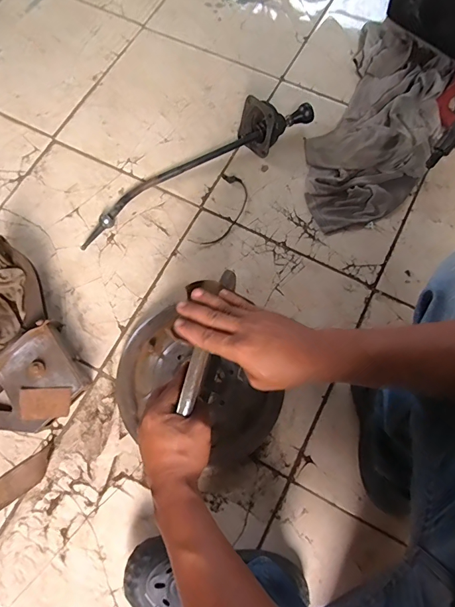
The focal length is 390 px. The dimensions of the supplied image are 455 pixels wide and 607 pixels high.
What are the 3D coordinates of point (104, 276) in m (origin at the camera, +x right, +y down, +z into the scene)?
(-0.256, -0.055, 0.808)

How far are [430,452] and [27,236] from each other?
832 millimetres

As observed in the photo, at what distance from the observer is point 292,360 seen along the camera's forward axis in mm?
382

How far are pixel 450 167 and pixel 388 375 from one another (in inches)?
26.91

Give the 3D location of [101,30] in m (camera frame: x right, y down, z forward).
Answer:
(-0.316, -0.685, 0.972)

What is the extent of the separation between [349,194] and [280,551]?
68.5 cm

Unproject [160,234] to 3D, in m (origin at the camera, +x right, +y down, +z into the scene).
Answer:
(-0.144, -0.148, 0.829)

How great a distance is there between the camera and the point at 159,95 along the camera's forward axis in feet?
3.05

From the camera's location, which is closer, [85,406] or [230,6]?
[85,406]

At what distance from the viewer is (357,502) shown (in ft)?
2.15

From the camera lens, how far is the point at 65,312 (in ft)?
2.58

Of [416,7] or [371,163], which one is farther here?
[416,7]

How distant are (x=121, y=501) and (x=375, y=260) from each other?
66.3 centimetres

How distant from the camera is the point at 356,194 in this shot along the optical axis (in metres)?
0.81

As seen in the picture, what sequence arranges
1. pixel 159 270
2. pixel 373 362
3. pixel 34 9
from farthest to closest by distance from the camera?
pixel 34 9, pixel 159 270, pixel 373 362

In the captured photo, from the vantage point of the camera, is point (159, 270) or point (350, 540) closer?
point (350, 540)

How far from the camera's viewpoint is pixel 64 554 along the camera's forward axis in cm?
65.7

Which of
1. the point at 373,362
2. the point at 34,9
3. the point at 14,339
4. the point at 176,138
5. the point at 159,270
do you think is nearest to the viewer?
the point at 373,362

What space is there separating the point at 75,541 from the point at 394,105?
1.06 meters

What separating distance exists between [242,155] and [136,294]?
39.4 cm

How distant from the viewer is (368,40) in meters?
0.91

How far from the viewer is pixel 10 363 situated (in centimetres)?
68.4

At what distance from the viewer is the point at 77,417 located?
0.73 metres
